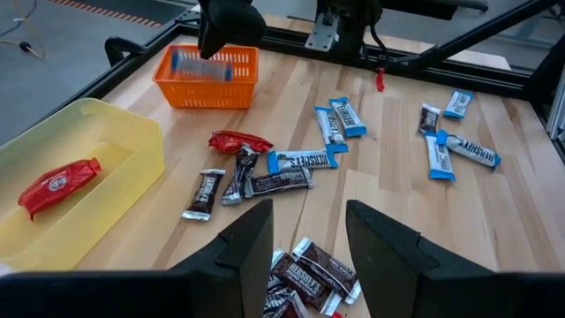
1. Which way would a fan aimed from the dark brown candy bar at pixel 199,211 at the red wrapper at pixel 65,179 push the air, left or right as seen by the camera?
left
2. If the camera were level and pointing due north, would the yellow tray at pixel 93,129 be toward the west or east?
west
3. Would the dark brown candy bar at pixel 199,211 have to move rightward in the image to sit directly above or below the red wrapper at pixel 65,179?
no
